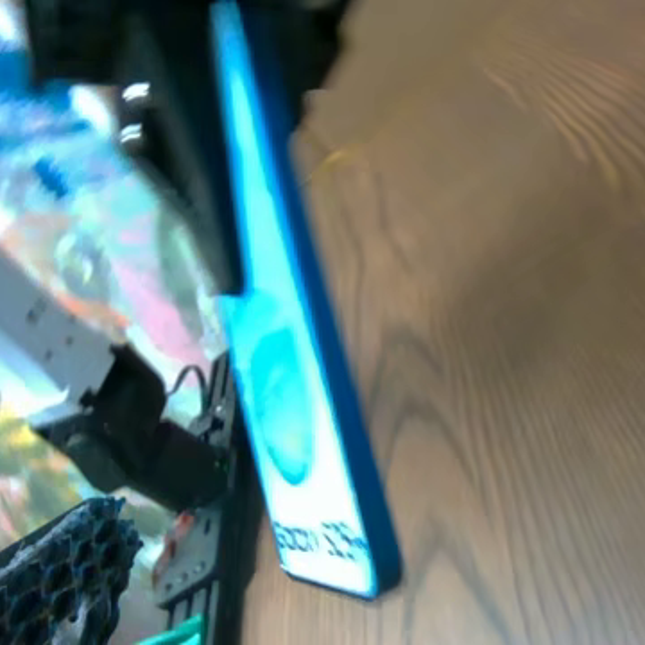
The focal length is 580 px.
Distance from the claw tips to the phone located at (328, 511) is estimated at 4.6 centimetres.
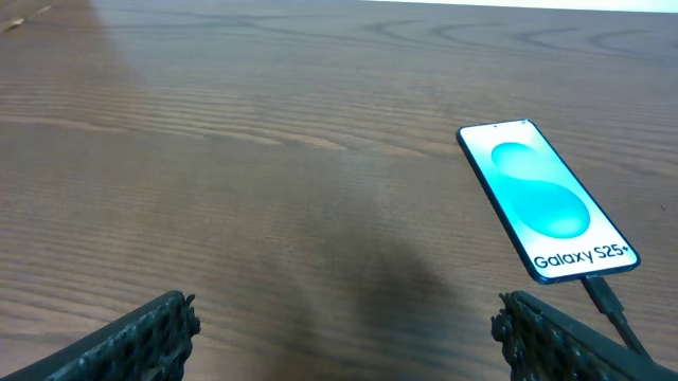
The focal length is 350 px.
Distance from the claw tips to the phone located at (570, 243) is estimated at 21.6 centimetres.
